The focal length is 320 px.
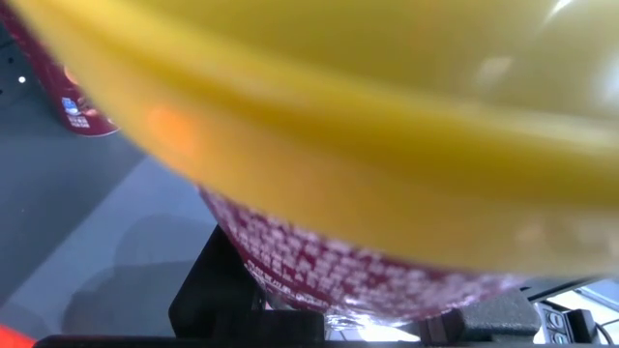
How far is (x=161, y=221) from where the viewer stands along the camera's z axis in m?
0.293

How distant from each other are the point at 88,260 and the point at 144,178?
3.63 inches

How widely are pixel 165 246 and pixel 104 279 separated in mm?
51

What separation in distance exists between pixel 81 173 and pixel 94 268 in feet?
0.341

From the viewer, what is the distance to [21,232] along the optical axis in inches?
10.15

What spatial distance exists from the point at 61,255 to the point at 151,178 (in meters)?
0.099

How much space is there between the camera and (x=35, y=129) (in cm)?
32.4

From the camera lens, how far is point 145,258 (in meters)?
0.268

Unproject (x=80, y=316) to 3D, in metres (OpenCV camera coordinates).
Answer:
(-0.166, 0.102, 0.230)

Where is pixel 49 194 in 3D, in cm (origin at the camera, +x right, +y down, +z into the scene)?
(-23.2, 1.5, 28.4)

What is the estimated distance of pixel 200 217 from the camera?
1.001 feet

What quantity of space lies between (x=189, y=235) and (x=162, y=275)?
42 mm

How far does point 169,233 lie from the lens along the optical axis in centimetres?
28.8

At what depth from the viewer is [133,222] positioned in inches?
11.24

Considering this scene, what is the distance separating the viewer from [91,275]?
25.0 cm

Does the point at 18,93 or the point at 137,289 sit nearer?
the point at 137,289

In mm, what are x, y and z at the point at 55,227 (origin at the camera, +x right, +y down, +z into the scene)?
(-213, 42, 267)

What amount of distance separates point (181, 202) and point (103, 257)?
0.261ft

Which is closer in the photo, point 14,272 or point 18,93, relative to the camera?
point 14,272

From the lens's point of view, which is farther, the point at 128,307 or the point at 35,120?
the point at 35,120

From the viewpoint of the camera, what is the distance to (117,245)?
26.9 centimetres
